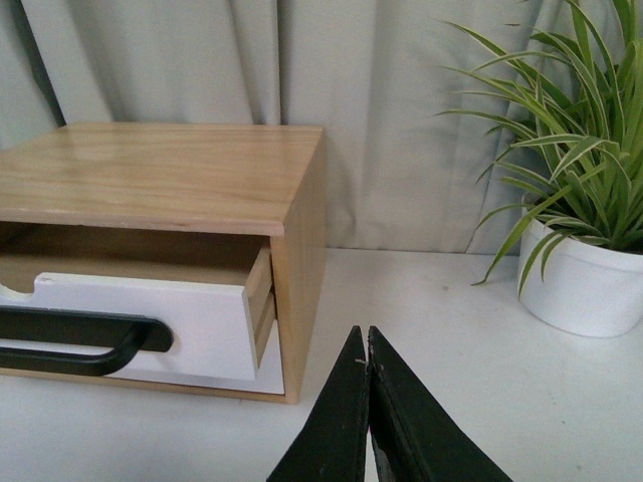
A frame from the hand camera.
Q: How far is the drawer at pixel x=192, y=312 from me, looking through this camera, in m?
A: The depth is 0.252 meters.
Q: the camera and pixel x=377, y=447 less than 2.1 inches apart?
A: No.
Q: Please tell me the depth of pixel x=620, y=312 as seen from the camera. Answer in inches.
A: That's 17.7 inches.
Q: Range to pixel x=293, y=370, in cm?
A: Approximately 37.2 centimeters.
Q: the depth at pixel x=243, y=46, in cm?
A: 46.7 centimeters or so.
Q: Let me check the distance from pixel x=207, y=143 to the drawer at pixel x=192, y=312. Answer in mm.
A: Looks like 264 millimeters.
